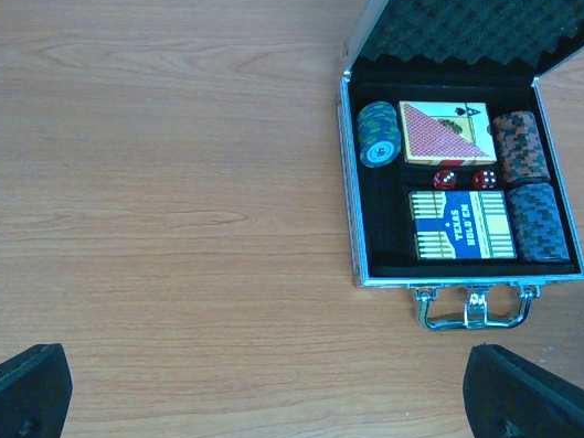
The open case located at (350,196) lies roughly 322 mm from the fingertips.
